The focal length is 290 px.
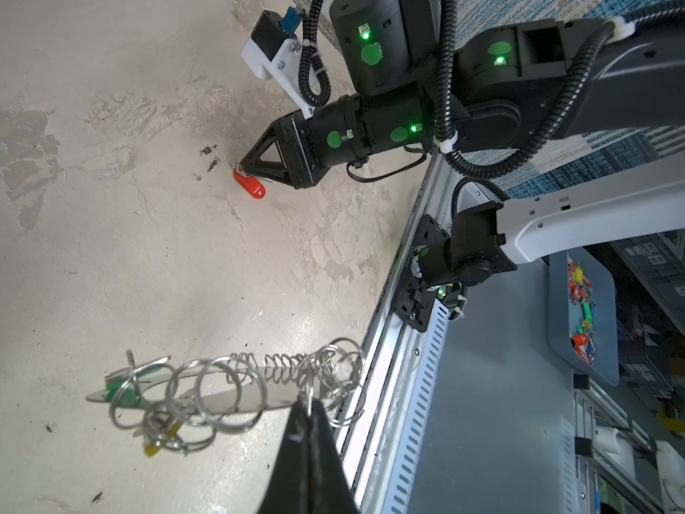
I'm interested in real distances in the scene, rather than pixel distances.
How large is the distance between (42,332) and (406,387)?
1.383 ft

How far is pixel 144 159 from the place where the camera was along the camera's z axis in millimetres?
296

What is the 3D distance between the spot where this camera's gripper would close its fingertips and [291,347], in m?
0.261

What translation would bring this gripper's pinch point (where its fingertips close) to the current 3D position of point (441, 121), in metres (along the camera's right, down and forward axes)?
(0.086, -0.144, 0.132)

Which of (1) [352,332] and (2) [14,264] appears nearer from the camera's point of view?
(2) [14,264]

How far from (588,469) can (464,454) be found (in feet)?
1.189

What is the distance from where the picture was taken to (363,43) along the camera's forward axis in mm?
206

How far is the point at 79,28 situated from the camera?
0.940ft

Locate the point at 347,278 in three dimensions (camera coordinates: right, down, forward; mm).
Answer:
(5, 28, 423)

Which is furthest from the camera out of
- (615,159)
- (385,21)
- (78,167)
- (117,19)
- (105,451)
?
(615,159)

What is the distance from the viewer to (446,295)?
53.0cm

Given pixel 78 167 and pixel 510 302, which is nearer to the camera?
pixel 78 167

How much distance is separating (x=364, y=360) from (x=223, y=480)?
0.200 metres

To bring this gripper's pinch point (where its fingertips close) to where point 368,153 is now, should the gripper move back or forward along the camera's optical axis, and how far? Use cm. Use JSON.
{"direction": "forward", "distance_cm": 18.8}

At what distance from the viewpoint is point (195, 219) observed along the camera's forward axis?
313 mm

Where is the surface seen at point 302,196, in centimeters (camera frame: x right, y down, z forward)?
(-6.0, -8.2, 41.1)

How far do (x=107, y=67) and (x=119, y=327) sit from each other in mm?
277

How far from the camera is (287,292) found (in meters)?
0.360

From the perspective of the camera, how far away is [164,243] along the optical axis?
0.946ft

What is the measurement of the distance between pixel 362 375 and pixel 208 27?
509mm

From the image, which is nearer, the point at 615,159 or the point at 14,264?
the point at 14,264

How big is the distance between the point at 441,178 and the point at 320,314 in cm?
41.0

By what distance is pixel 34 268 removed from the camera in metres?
0.221

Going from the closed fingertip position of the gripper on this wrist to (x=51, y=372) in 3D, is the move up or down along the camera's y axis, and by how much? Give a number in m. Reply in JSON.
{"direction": "down", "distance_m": 0.043}

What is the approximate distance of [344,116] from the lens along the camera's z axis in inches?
10.53

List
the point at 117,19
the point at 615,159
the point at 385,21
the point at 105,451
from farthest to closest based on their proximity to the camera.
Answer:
the point at 615,159
the point at 117,19
the point at 105,451
the point at 385,21

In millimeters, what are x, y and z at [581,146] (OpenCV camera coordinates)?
(442, -195, 599)
